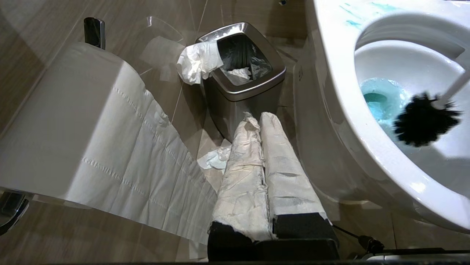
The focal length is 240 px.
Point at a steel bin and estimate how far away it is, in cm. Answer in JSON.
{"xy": [253, 86], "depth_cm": 55.5}
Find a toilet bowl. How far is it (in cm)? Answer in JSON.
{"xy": [341, 122], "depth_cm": 38.7}
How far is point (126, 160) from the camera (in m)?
0.190
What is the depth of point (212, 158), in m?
0.783
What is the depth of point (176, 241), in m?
0.585
